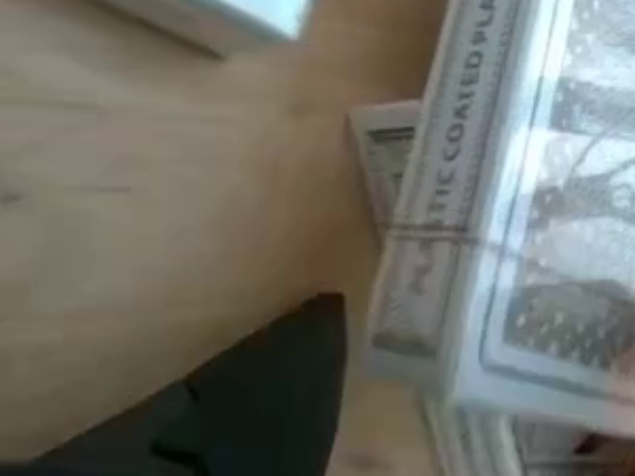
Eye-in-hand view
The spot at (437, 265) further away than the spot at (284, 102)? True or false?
false

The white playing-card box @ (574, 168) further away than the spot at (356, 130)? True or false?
false

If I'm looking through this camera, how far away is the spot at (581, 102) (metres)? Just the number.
0.092

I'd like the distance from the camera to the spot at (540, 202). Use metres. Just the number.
0.088

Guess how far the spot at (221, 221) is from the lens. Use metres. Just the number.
0.105

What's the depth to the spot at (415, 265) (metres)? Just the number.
0.089

